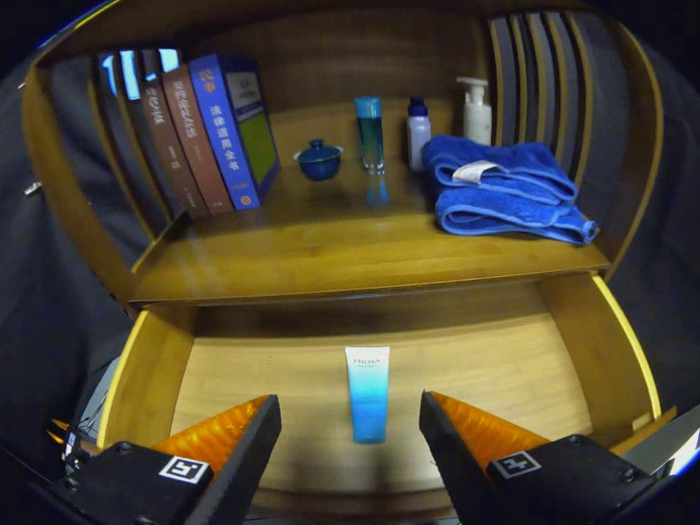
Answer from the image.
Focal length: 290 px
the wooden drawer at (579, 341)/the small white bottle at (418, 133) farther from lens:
small white bottle
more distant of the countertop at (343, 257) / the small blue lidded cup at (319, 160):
small blue lidded cup
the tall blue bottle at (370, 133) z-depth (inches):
15.0
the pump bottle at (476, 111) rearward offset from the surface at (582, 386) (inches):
4.9
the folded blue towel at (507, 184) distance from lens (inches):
9.7
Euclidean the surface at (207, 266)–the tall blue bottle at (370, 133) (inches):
11.8
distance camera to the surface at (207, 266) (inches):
11.3
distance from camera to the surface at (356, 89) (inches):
15.9
